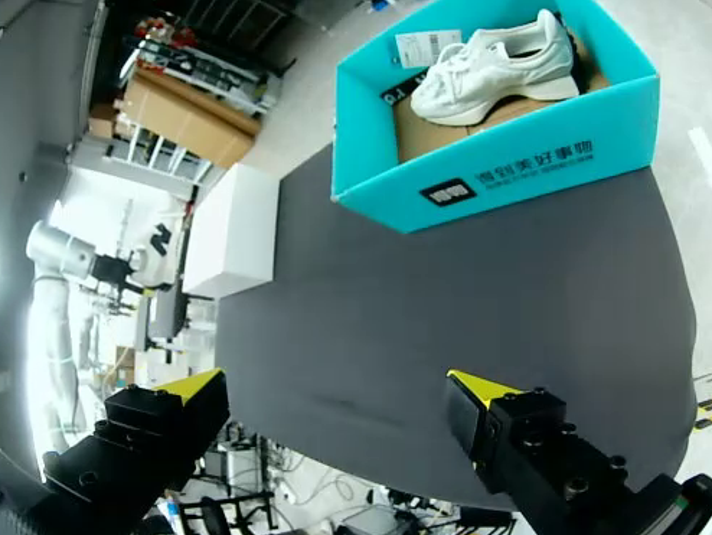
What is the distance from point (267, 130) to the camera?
3.03 metres

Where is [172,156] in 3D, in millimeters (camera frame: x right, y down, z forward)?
(-3085, -1896, 4245)

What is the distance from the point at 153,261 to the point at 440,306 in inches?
27.04

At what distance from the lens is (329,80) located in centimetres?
231.6

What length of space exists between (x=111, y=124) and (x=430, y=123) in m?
4.91

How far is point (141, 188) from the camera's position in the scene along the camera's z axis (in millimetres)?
3964

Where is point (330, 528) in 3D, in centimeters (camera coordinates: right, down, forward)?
(-11.6, 152.8, 129.8)

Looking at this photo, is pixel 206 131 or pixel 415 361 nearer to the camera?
pixel 415 361

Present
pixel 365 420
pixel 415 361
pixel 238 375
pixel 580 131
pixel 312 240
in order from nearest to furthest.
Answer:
pixel 580 131 → pixel 415 361 → pixel 365 420 → pixel 312 240 → pixel 238 375

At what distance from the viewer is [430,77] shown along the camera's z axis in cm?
38.2

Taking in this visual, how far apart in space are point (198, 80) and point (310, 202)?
10.165 feet

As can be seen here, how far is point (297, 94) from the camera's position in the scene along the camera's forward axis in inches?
106.84

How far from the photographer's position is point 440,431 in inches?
14.51

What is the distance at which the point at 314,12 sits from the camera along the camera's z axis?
2522 millimetres

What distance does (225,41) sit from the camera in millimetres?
2717

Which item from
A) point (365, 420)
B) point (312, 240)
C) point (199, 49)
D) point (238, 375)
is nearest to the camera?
point (365, 420)

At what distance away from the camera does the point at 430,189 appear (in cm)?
34.5

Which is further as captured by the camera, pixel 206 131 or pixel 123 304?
pixel 206 131

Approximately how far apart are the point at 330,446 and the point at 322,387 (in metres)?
0.12

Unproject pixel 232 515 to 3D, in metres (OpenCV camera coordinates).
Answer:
(-1.023, 2.162, 1.831)

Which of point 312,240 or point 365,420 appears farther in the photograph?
point 312,240

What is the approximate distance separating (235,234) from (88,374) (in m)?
1.33

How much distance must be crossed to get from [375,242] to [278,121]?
9.390 feet
